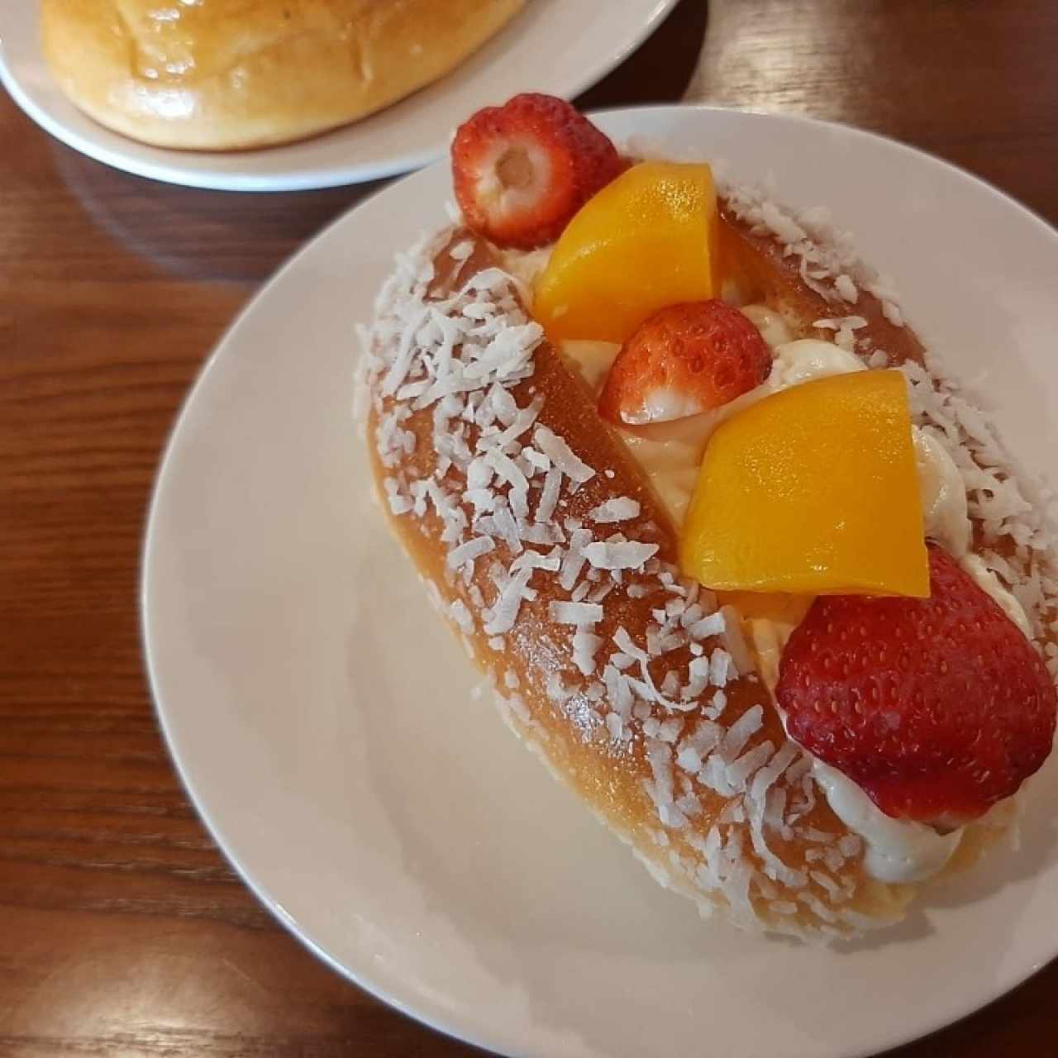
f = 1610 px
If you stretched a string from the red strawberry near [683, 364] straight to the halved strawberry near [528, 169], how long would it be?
About 51mm

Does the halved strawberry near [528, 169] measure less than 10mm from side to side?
No

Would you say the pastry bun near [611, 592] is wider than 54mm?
Yes

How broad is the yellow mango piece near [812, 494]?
About 37mm

